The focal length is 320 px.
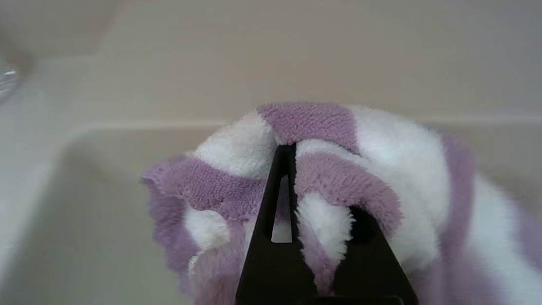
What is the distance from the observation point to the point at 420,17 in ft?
0.55

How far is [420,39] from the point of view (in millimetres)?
159

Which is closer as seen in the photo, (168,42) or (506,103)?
(506,103)

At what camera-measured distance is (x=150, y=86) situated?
19.1 centimetres

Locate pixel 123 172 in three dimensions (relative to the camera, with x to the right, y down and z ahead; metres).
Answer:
(-0.085, 0.012, 0.183)

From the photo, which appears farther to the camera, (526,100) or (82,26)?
(82,26)

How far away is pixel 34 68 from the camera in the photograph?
30.1cm

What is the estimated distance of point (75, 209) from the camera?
0.543 feet

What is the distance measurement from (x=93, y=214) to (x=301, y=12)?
166mm

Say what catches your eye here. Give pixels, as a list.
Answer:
- towel (393,149)

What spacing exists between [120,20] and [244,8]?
4.12 inches

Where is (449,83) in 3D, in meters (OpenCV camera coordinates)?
(0.081, -0.031, 0.141)

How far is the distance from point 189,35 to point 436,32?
145 mm

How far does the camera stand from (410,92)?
144 mm

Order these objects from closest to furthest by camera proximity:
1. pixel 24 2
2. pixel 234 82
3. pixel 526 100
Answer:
pixel 526 100 < pixel 234 82 < pixel 24 2

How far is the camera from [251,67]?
177 millimetres

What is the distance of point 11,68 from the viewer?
0.29 meters

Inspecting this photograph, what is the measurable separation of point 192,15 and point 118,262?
0.531ft
